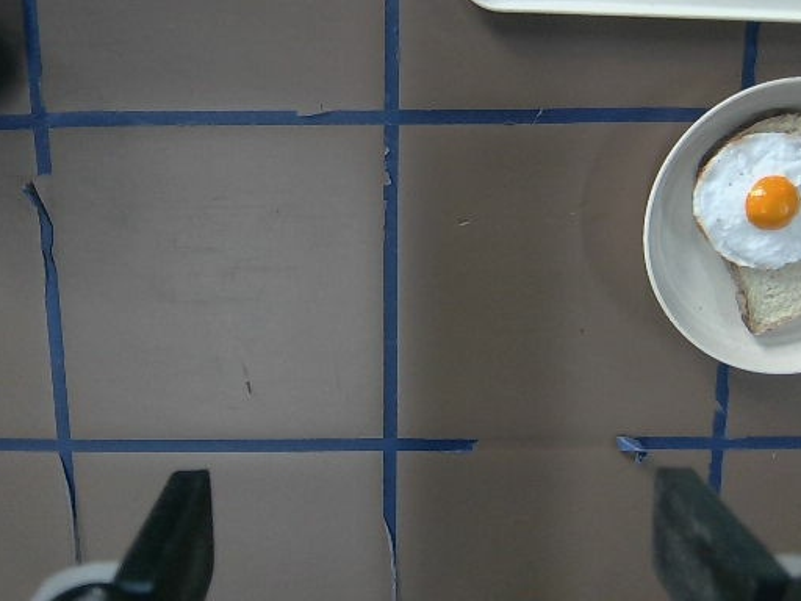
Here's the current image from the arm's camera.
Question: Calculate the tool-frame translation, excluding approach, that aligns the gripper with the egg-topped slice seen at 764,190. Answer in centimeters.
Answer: It's 24.3 cm to the right and 4.9 cm up in the gripper's frame.

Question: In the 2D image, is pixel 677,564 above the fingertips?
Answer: No.

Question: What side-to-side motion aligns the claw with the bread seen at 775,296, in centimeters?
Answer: Just about 26.4 cm to the right.

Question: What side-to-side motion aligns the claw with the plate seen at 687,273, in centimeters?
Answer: Just about 20.8 cm to the right.

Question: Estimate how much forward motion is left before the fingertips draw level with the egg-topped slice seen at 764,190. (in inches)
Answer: Roughly 12.4 in.

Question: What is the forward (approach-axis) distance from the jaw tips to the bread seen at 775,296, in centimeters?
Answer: Something like 33.3 cm.

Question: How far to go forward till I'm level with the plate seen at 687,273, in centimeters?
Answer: 34.2 cm along the approach axis.

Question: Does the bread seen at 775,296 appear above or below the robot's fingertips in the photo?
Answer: In the photo, the bread seen at 775,296 is above the robot's fingertips.

